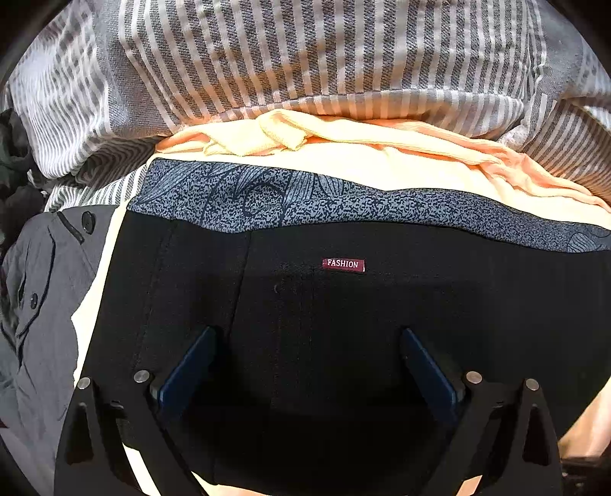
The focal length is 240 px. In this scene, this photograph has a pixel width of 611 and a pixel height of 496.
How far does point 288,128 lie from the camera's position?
17.9 cm

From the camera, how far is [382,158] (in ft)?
0.545

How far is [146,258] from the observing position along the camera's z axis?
147 mm

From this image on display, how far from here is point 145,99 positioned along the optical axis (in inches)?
5.80

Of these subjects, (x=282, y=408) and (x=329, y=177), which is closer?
(x=282, y=408)

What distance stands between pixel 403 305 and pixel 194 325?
12.3cm

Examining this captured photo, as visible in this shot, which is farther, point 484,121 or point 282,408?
point 484,121

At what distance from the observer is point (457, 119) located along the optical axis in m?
0.149

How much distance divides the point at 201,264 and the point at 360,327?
0.105 m

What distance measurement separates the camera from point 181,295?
0.135 meters

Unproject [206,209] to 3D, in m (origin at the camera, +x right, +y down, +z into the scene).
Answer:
(-0.069, -0.035, 0.151)

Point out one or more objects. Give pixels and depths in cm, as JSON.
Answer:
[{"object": "red FASHION label", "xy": [343, 264], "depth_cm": 13.8}, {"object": "peach sheet", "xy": [382, 160], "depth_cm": 16.5}, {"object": "grey-and-white striped blanket", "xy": [306, 57], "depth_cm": 12.8}, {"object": "blue-grey patterned garment", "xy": [306, 198], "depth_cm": 14.8}]

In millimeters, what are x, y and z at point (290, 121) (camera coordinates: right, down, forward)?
(-14, -118, 178)

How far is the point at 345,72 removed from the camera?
13.6 cm

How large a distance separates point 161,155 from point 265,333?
0.202 m

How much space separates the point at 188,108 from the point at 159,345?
0.664 ft

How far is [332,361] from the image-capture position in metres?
0.119

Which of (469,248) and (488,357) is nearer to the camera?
(488,357)
